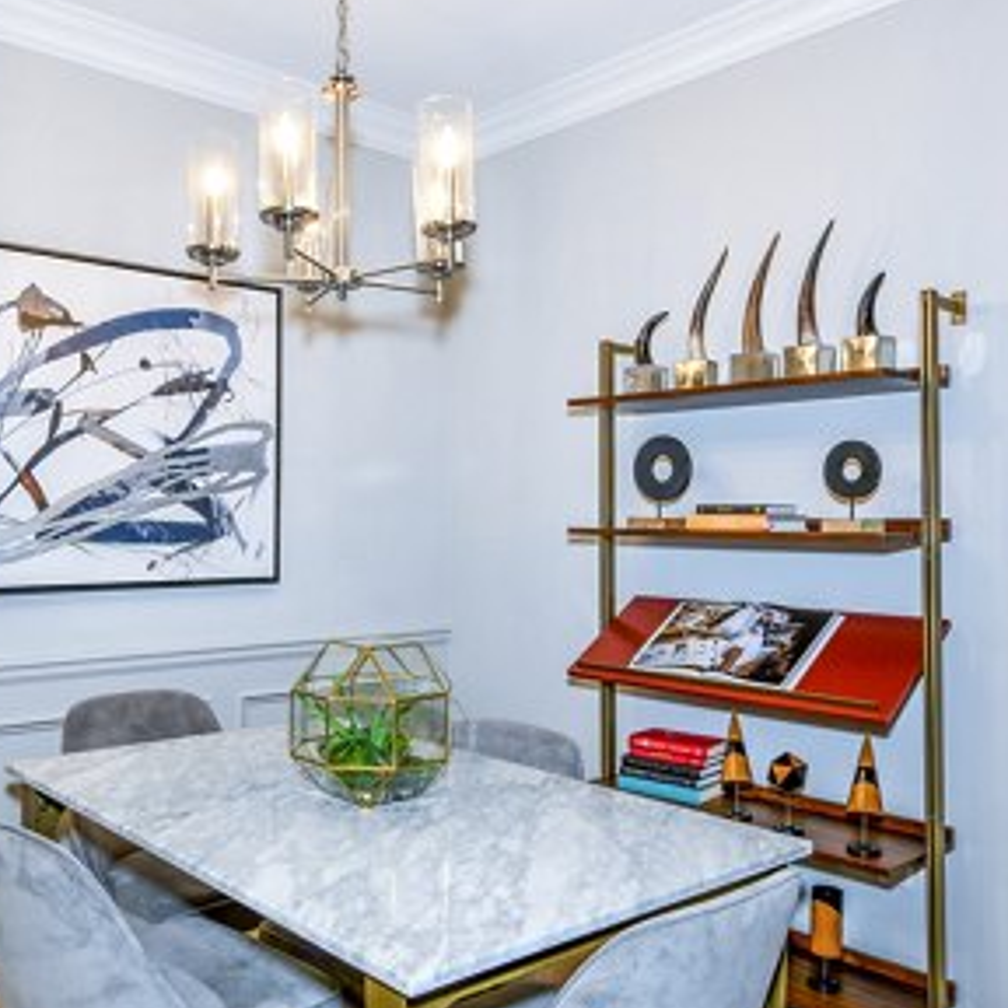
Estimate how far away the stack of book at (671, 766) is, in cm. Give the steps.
Endpoints: (618, 766), (723, 766)
Physical span ≈ 26.7 cm
Span in the image = 723 - 618 = 105 px
Focal length ≈ 1080 px
Distance from the camera = focal length × physical span / span in the image = 1080 × 26.7 / 105 = 274.6 cm
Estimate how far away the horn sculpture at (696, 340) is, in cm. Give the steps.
Endpoints: (721, 249), (707, 387)
Physical span ≈ 36.4 cm
Span in the image = √((721 - 707)² + (387 - 249)²) = 139 px
Distance from the camera = focal length × physical span / span in the image = 1080 × 36.4 / 139 = 282.8 cm
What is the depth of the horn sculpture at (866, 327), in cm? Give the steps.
Endpoints: (877, 271), (877, 372)
Physical span ≈ 22.4 cm
Span in the image = 372 - 271 = 101 px
Distance from the camera = focal length × physical span / span in the image = 1080 × 22.4 / 101 = 239.5 cm
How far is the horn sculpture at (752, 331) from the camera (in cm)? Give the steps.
Endpoints: (771, 237), (764, 381)
Physical span ≈ 35.5 cm
Span in the image = √((771 - 764)² + (381 - 237)²) = 144 px
Distance from the camera = focal length × physical span / span in the image = 1080 × 35.5 / 144 = 266.2 cm
